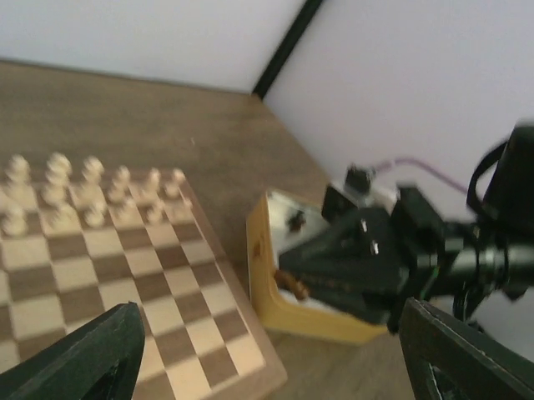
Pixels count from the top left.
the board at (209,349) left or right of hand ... left
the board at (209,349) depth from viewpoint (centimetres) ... 29.9
